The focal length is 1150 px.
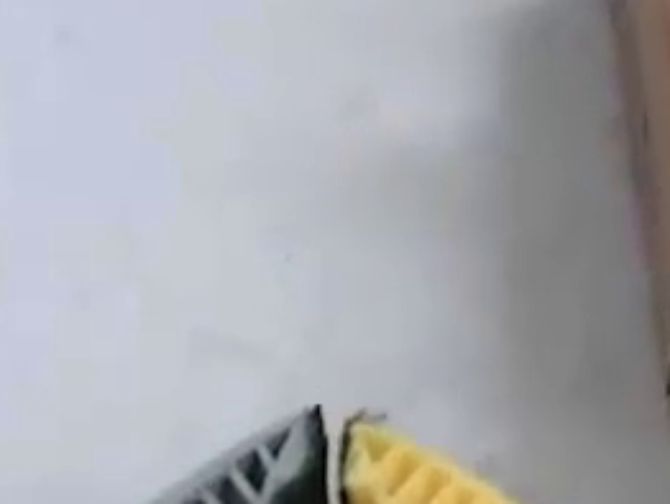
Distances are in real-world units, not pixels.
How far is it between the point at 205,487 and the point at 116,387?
179 mm

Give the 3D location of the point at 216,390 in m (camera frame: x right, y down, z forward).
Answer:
(-0.029, 0.034, 0.285)

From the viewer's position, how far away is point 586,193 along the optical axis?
12.10 inches

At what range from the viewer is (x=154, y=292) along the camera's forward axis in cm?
30.7

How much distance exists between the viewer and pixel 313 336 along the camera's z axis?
292mm

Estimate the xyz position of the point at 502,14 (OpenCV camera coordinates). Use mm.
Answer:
(52, -74, 355)

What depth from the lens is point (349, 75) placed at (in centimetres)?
34.8

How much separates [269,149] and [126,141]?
0.044 m

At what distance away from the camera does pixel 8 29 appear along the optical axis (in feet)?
1.268

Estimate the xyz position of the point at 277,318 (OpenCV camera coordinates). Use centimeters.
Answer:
(-1.5, 1.7, 29.7)

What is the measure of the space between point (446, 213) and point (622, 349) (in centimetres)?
6.3

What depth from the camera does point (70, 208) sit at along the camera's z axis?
33.0 centimetres

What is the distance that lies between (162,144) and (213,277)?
0.177 feet

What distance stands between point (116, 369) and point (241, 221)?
5.4 cm

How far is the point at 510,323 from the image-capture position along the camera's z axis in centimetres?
28.6

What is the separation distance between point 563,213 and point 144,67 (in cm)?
14.3

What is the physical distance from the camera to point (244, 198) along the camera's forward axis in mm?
324

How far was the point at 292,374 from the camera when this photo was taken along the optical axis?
28.5 cm
